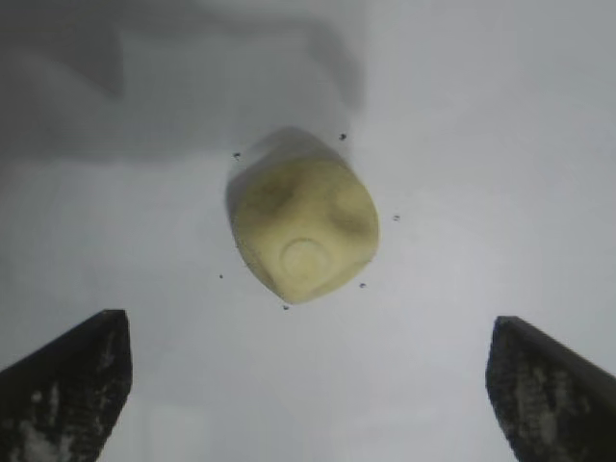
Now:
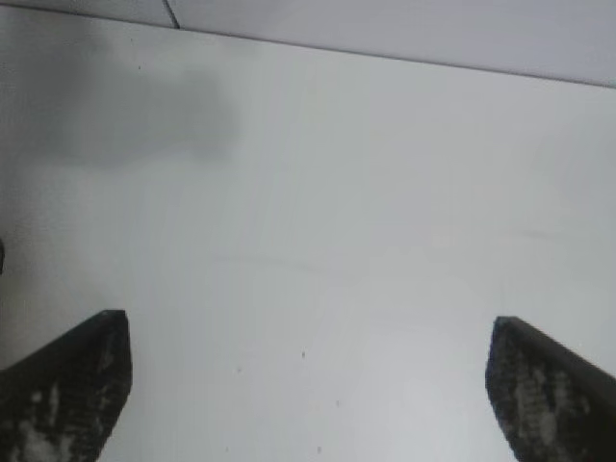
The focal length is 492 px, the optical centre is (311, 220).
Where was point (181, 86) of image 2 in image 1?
out of view
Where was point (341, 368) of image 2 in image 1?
[379, 198]
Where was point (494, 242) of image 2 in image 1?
out of view
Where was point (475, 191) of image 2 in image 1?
out of view
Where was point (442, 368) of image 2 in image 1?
[545, 203]
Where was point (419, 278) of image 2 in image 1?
[530, 48]
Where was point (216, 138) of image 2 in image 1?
out of view
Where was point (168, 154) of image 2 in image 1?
out of view
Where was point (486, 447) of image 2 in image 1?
[593, 319]
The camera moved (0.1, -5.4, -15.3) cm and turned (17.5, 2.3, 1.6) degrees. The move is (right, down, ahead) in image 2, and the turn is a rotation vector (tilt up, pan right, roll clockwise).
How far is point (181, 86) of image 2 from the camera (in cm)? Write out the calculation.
Same point in image 1: out of view, so can't triangulate
Estimated depth ≈ 38.4 cm
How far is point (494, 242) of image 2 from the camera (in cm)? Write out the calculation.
Same point in image 1: out of view, so can't triangulate
Estimated depth ≈ 39.4 cm
